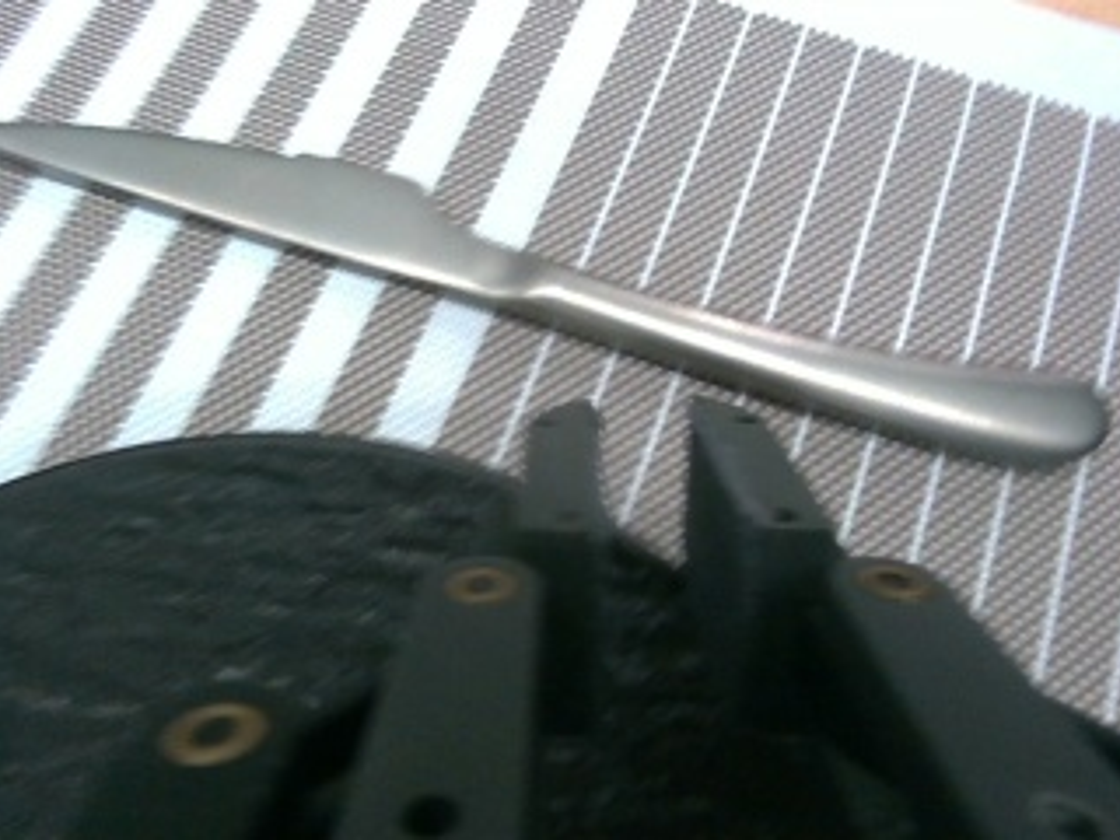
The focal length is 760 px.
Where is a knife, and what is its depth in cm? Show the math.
Pixel: (530, 288)
Opposite edges: (24, 121), (1096, 444)
Apparent span = √((1096 − 24)² + (444 − 121)²) = 1120 px
True span ≈ 22.1 cm
Distance from the camera = focal length × true span ÷ apparent span = 760 × 22.1 ÷ 1120 = 15.0 cm
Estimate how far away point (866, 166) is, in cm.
15.9
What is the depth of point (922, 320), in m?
0.149
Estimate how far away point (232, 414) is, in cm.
14.3
